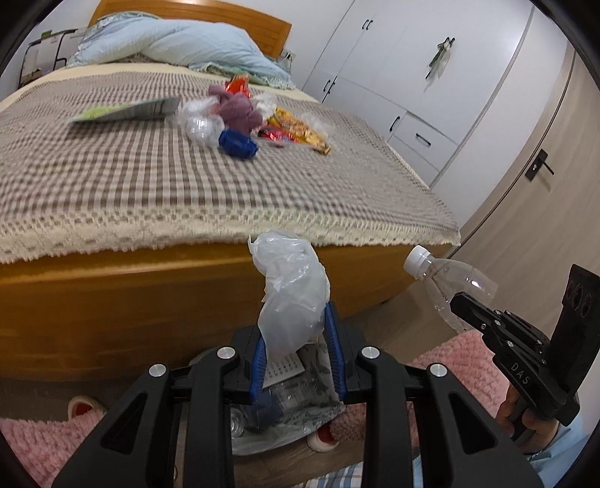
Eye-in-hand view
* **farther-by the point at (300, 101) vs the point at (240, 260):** 25.6 in
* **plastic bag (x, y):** (291, 297)
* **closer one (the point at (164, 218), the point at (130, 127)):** the point at (164, 218)
